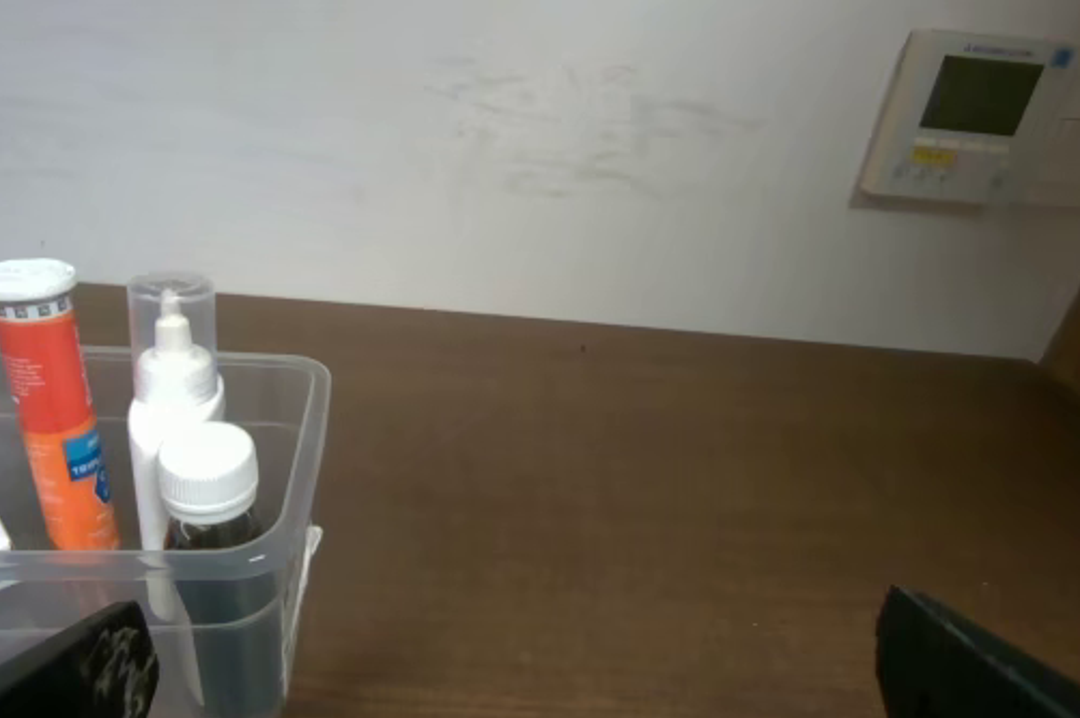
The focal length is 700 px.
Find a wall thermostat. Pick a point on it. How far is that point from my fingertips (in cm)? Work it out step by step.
Where the fingertips would meet: pixel (484, 640), depth ≈ 9.5 cm
Wall thermostat: pixel (982, 84), depth ≈ 52.7 cm
Forward = object depth − fingertip depth = 52.7 − 9.5 = 43.2 cm
Right of the fingertips ≈ 37.9 cm
Down from the fingertips ≈ -26.4 cm
Total distance = √(forward² + right² + down²) = √(43.2² + 37.9² + (-26.4)²) = 63.2 cm
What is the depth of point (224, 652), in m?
0.221
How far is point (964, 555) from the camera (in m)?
0.388
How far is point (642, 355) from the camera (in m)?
0.582
